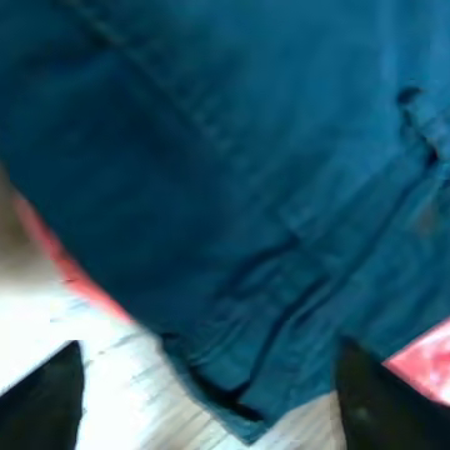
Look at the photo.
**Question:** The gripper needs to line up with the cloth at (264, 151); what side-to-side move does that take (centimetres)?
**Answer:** right: 1.8

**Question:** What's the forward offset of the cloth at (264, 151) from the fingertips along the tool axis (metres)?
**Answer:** 0.057

